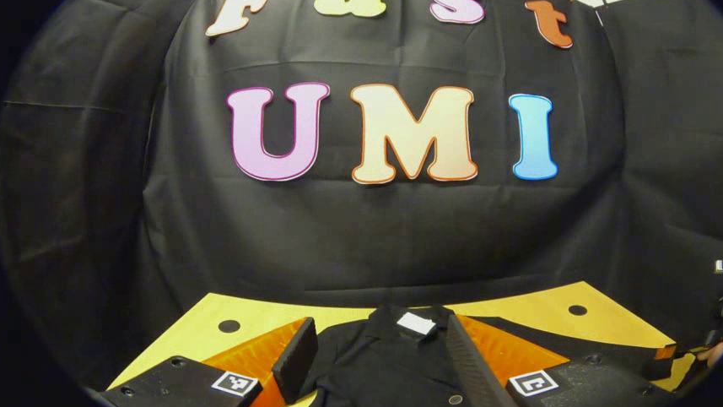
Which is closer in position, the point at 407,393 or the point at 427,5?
the point at 407,393

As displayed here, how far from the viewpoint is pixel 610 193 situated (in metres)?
0.617

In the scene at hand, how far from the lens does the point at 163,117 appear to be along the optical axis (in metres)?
0.668

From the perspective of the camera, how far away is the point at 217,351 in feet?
1.233

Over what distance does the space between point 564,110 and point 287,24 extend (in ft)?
3.019

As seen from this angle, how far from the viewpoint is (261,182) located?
68.2cm

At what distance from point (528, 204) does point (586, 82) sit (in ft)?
1.791

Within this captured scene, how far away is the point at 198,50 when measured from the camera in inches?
25.55

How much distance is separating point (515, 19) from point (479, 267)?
94.3 cm

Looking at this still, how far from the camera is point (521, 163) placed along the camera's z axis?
63.8cm

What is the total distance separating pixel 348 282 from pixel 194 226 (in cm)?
51.6

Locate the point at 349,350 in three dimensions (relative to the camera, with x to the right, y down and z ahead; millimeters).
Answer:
(-27, 299, 411)

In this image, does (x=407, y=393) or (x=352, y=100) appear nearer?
(x=407, y=393)

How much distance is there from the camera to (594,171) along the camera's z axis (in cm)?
61.5

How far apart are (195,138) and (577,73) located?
1.260 m

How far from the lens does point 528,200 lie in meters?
0.652

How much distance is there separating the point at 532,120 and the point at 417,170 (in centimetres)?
38.8

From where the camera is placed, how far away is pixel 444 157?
0.650 metres

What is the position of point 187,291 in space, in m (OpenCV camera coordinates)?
(-0.634, 0.366, 0.770)

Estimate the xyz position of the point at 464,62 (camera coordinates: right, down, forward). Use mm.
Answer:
(284, -451, 617)
